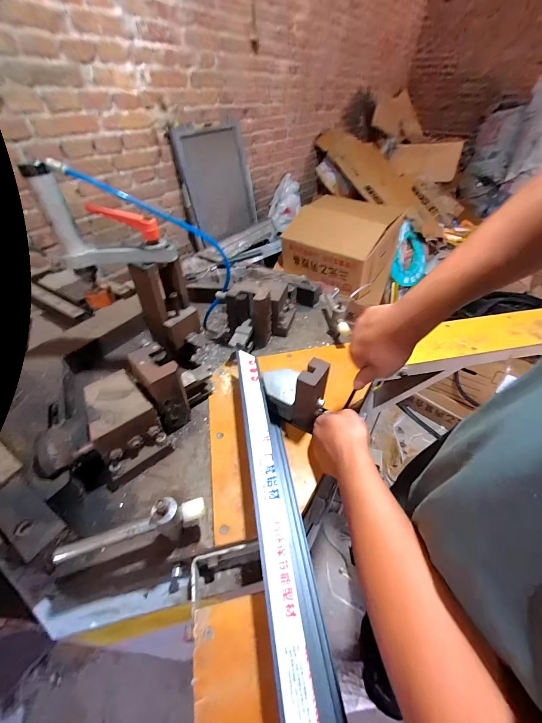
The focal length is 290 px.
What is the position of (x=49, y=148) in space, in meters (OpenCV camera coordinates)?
(-0.830, -0.798, 1.091)

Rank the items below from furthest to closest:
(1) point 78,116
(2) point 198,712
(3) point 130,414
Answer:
(1) point 78,116
(3) point 130,414
(2) point 198,712

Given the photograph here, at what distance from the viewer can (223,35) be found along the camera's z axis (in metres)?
1.54

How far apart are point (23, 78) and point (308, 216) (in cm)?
121.3

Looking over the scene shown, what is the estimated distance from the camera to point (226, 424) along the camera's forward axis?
0.50 meters

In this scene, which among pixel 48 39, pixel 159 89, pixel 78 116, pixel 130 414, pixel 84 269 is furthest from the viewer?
pixel 159 89

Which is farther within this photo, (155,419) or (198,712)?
(155,419)

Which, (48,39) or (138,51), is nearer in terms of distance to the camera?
(48,39)

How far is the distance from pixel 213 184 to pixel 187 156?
0.705ft

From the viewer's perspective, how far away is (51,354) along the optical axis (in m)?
0.57

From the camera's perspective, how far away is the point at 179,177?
5.262 feet

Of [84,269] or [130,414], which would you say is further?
[84,269]

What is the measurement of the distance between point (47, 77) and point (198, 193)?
0.76 meters

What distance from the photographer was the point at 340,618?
1.05 m

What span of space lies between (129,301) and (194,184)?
4.189ft

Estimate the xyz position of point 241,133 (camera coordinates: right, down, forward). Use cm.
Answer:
(-19.9, -153.8, 196.4)

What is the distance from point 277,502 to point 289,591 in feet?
0.28

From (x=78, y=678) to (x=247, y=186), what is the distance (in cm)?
257.3

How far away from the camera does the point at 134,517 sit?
1.287 feet

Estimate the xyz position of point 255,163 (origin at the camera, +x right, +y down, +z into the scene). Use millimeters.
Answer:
(-118, -1483, 2187)

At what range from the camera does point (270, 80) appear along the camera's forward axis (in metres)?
2.01

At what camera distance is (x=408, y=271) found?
2217 millimetres

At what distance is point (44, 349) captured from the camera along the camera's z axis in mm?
590
